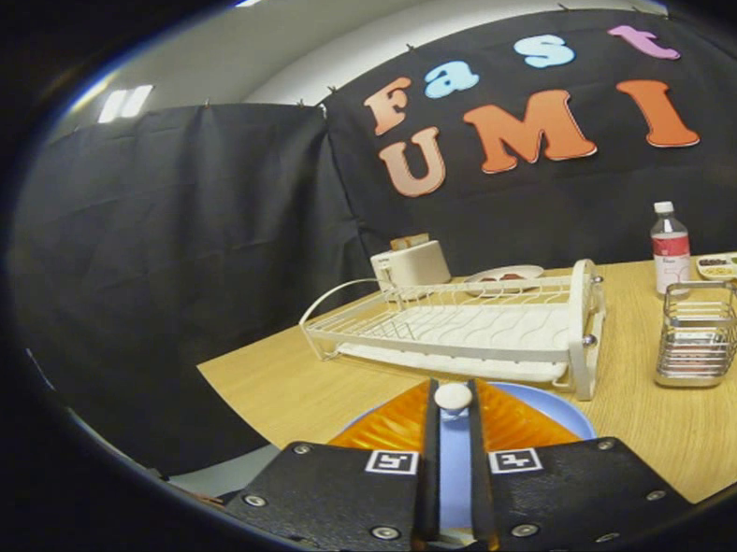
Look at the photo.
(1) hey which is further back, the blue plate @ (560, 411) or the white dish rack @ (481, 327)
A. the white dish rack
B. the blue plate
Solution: A
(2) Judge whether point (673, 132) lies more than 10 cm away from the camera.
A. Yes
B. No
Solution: A
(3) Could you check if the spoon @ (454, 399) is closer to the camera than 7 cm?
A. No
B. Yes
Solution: A
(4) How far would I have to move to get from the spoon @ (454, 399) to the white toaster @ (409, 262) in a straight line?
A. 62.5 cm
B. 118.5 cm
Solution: A
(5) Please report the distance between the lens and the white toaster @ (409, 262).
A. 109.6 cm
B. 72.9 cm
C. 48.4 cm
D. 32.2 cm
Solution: B
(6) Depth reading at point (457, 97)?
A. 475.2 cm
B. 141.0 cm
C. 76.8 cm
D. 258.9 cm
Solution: C
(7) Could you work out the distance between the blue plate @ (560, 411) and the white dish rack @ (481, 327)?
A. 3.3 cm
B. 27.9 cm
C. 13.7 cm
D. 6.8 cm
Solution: B
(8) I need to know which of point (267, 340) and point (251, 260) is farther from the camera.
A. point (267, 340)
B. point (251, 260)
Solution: B
